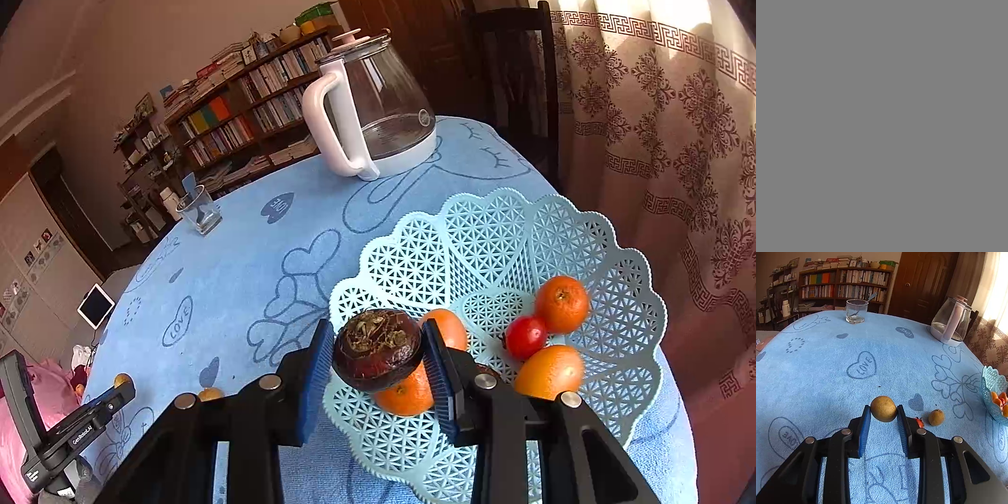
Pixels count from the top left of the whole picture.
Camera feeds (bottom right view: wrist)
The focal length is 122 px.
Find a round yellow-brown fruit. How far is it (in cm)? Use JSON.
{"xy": [883, 408], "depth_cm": 10.8}
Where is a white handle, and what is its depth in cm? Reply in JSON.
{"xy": [951, 326], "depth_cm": 32.7}
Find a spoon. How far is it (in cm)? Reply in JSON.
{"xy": [873, 296], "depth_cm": 31.7}
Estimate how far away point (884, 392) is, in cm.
20.9
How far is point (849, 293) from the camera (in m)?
1.508
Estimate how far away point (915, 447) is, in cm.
6.5
